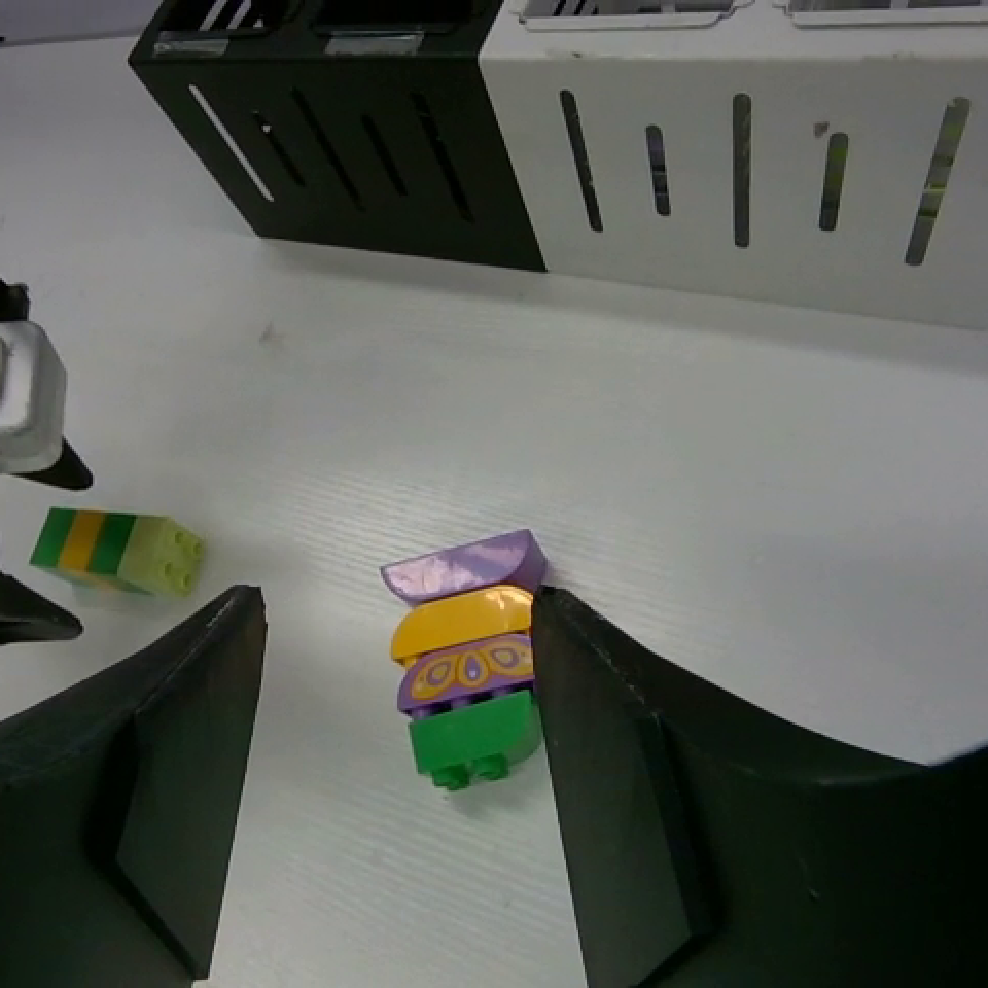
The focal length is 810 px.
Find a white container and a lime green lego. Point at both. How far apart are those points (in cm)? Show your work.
White container: at (828, 155), depth ≈ 27.2 cm
Lime green lego: at (480, 739), depth ≈ 29.0 cm
Gap in the image plane ≈ 23.4 cm
Depth gap = 29.0 - 27.2 = 1.8 cm
Distance = √(gap in the image plane² + depth gap²) = √(23.4² + 1.8²) = 23.5 cm
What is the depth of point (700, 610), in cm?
31.2
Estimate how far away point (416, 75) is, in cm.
31.6
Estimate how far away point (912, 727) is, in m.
0.271
